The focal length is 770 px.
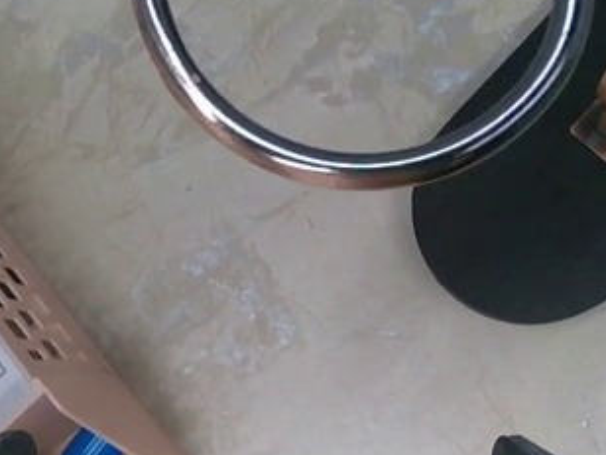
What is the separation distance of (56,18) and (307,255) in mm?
213

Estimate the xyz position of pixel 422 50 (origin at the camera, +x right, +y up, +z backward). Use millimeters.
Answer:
(65, 95, -431)

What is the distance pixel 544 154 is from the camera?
0.389 m

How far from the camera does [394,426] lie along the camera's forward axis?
396mm

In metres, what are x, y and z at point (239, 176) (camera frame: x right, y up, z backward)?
(-0.036, 0.028, -0.437)

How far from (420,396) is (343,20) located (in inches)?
8.32

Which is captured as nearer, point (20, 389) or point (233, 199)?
point (20, 389)

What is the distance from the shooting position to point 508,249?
38.4 centimetres

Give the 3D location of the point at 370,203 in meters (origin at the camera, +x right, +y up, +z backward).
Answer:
(0.037, 0.012, -0.420)

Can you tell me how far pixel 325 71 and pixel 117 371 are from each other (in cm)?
20.5

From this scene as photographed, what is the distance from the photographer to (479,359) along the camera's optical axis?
39.5cm

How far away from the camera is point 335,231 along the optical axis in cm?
42.1

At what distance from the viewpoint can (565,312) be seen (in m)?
0.375

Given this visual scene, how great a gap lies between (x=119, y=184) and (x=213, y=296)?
0.288 feet

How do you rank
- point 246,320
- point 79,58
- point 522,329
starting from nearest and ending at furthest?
point 522,329
point 246,320
point 79,58

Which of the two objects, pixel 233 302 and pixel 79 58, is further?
pixel 79 58

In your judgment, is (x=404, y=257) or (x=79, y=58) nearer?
(x=404, y=257)

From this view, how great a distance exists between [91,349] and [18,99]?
0.161 m

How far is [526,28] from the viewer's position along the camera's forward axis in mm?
421

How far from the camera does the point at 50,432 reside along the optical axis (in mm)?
379

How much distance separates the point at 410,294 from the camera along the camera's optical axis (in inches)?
16.04

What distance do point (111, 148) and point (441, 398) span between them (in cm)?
23.7

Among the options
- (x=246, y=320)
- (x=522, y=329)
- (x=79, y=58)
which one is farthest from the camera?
(x=79, y=58)
